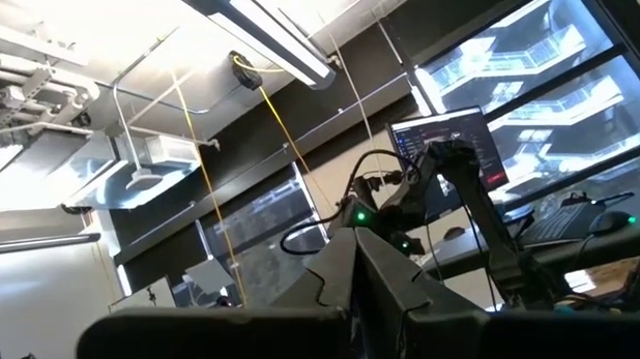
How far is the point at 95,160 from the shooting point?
2.893 meters

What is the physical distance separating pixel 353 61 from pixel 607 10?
2754mm

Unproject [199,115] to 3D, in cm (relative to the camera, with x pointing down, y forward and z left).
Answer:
(-63.8, 334.5, 119.7)

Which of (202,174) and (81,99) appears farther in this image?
(202,174)

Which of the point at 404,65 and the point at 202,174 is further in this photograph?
the point at 202,174

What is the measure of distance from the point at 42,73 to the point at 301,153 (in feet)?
6.696

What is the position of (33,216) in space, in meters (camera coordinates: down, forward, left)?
(0.400, 3.601, 3.071)

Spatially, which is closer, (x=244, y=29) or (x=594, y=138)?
(x=244, y=29)

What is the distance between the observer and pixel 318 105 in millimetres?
3319

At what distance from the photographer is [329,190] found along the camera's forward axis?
3313 millimetres

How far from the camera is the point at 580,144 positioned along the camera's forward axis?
2.658 m

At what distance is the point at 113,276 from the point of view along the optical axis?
4015 mm

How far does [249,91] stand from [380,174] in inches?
91.71

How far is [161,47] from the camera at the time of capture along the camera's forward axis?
2.434 metres

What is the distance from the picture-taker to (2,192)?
2.907m

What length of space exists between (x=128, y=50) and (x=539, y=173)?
3.301m

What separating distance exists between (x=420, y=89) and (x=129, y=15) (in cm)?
231.0

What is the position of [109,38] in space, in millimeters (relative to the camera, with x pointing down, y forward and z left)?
(-928, 2215, 1388)

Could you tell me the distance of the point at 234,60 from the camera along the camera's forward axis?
2.851 m

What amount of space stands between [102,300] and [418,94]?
409.6 centimetres

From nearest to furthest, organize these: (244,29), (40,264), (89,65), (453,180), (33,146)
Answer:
(453,180), (244,29), (89,65), (33,146), (40,264)

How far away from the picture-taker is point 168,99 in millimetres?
2962

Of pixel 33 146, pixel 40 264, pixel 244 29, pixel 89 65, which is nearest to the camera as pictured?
pixel 244 29
